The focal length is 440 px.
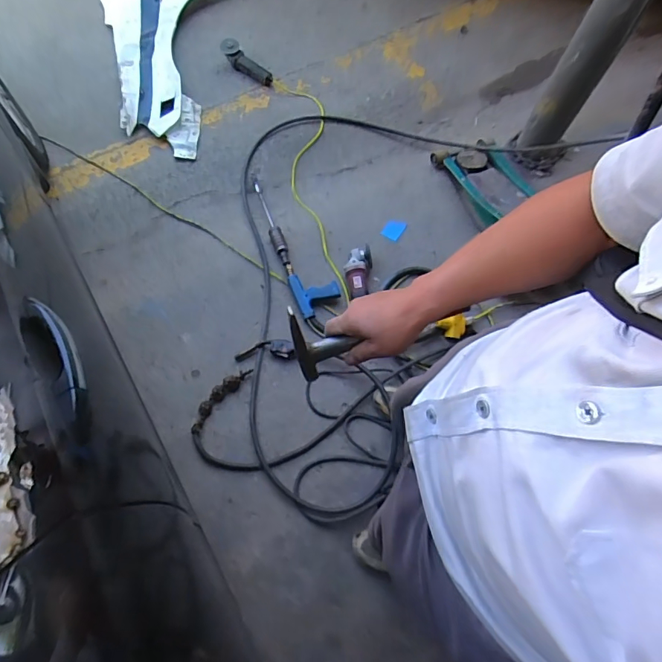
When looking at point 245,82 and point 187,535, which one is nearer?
point 187,535

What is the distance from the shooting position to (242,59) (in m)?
1.730

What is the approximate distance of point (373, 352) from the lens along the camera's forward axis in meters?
0.544

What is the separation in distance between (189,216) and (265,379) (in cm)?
70.1

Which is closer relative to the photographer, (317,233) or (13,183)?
(13,183)

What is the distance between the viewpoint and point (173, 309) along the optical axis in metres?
1.460

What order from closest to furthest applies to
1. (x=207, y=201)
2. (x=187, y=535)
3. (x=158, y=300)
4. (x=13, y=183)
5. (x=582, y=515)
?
(x=582, y=515) < (x=187, y=535) < (x=13, y=183) < (x=158, y=300) < (x=207, y=201)

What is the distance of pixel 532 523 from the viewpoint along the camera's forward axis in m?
0.299

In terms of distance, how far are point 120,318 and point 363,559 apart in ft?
3.348

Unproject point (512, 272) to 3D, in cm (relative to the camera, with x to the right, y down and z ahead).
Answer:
(18.5, -6.3, 47.7)

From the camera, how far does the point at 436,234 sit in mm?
1595

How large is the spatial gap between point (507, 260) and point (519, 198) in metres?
1.230

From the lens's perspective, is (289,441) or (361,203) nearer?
(289,441)

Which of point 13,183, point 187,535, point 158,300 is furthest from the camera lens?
point 158,300

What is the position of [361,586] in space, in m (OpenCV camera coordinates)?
(0.070, 0.645, 1.204)

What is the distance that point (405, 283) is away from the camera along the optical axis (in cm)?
148.4

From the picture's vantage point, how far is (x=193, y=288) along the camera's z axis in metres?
1.490

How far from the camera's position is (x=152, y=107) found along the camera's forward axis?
162.2 centimetres

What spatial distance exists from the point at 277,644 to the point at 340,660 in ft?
0.515

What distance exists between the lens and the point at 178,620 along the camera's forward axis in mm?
903

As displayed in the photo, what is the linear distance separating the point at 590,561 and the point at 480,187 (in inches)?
59.93

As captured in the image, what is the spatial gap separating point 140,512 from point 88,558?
0.121 metres

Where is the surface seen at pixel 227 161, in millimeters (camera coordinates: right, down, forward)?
(-394, -648, 1603)
